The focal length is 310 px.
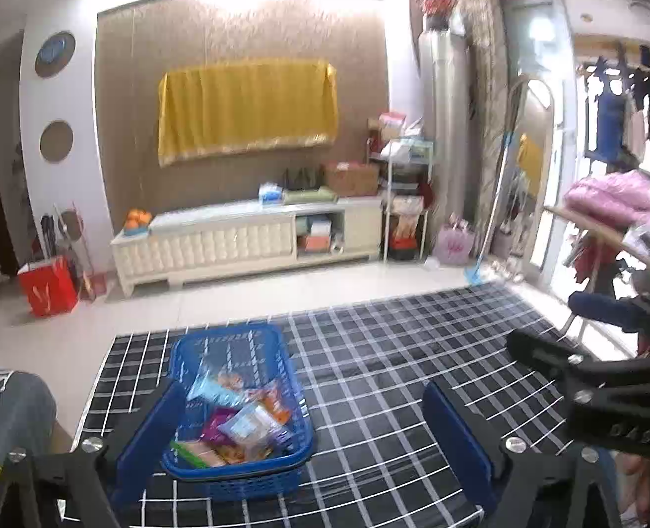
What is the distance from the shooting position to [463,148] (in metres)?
1.92

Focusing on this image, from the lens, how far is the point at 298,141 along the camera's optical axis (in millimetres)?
1924

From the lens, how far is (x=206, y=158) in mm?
1835

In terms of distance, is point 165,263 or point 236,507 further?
point 165,263

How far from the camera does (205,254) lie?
1.73 m

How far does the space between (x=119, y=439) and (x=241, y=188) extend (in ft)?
6.79

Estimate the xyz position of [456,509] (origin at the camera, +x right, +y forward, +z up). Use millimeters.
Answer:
(190, 283, -325)

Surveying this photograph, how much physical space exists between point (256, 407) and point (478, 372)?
44.1cm

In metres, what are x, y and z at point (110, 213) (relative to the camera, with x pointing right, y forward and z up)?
(-1.503, 1.751, 0.401)

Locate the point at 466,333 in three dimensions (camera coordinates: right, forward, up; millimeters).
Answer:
(341, 662, -158)

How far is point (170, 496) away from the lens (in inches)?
11.51

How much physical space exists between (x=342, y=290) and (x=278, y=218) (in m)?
0.57

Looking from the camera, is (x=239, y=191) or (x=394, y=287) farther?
(x=239, y=191)

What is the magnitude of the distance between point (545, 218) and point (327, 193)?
1534 millimetres

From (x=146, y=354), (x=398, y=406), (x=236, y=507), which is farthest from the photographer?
(x=146, y=354)

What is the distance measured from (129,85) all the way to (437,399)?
227.9cm

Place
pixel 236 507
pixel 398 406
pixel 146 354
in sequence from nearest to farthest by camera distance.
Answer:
pixel 236 507, pixel 398 406, pixel 146 354

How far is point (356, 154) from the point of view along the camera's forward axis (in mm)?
2129

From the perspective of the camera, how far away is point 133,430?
0.223 feet

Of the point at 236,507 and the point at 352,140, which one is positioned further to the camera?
the point at 352,140

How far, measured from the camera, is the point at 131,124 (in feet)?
5.18

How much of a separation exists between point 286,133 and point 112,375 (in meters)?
1.77

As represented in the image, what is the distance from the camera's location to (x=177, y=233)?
5.334 ft
